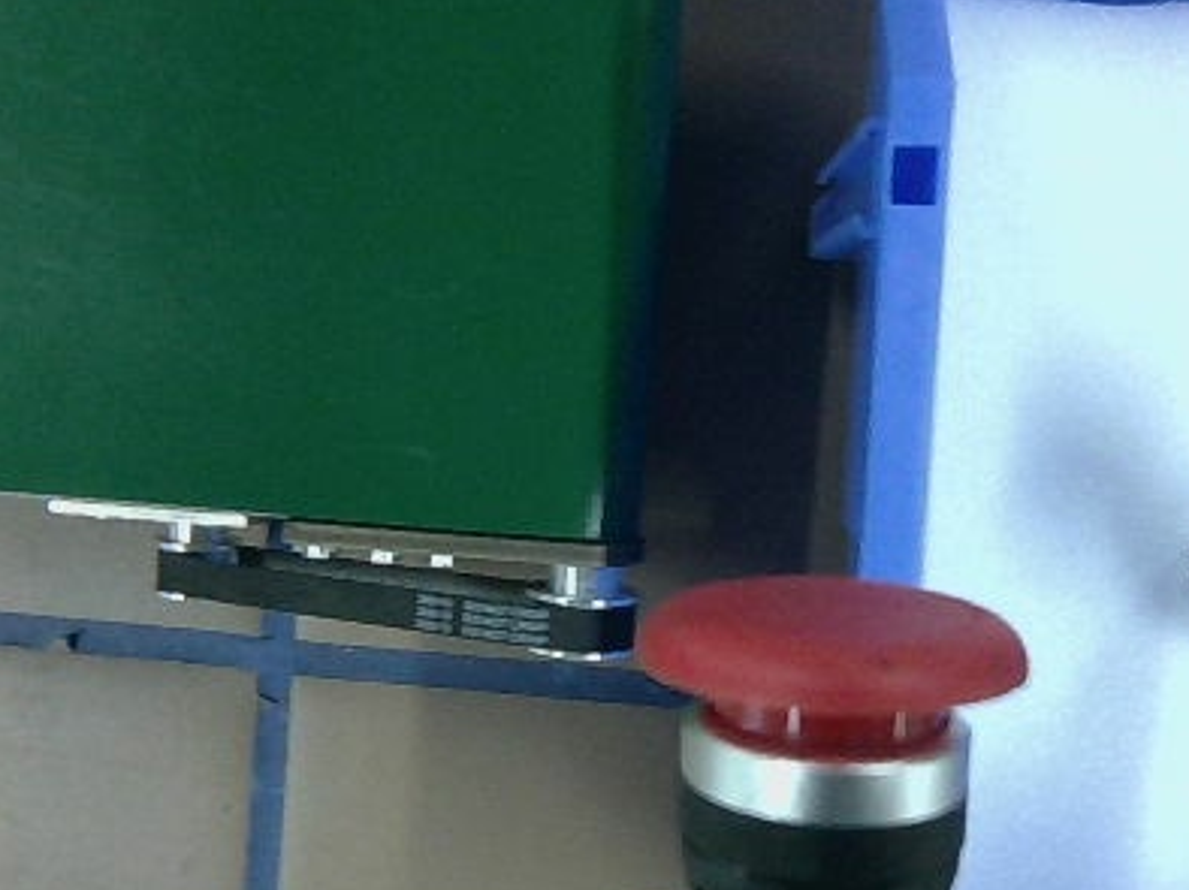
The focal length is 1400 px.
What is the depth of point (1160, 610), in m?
0.367
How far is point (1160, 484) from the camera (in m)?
0.362
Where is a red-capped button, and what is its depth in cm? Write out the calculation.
Location: (810, 665)
Edge pixels: (644, 666), (1027, 666)
Span in pixels = 1027 - 644 = 383 px
Real span ~ 4.3 cm
Distance = focal length * real span / span in pixels = 1400 * 4.3 / 383 = 15.7 cm
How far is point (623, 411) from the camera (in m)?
0.319
